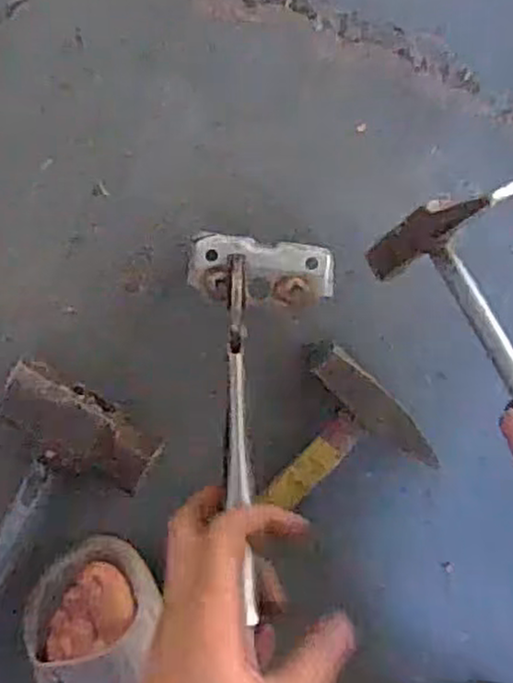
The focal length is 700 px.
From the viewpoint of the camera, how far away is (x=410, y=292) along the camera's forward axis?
1.652 ft

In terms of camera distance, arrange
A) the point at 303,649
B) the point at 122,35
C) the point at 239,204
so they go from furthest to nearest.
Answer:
the point at 239,204 → the point at 122,35 → the point at 303,649

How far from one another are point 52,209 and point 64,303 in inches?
2.52

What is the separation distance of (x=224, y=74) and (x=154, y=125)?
5.8 cm

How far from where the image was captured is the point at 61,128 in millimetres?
454

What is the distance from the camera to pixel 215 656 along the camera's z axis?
0.340m

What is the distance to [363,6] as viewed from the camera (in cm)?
44.7

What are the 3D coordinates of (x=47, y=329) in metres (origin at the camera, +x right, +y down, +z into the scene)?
(-0.142, -0.010, 0.480)

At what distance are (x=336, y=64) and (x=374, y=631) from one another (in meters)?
0.440

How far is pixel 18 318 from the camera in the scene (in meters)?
0.478

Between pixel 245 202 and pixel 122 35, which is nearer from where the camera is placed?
pixel 122 35

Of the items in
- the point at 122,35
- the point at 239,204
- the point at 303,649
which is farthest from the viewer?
the point at 239,204

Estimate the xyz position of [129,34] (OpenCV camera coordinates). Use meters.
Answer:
(-0.083, -0.201, 0.442)

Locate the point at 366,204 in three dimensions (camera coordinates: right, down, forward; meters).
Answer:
(0.077, -0.097, 0.487)

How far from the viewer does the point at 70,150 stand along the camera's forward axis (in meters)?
0.458

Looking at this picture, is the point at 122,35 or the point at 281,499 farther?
the point at 281,499

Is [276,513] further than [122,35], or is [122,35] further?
[122,35]

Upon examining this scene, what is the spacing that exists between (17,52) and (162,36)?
0.094m

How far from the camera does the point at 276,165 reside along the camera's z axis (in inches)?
18.92

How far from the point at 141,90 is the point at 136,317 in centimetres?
15.4

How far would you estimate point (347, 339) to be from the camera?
51.3cm

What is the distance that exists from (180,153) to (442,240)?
19.8 centimetres

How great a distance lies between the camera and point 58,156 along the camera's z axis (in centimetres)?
45.8
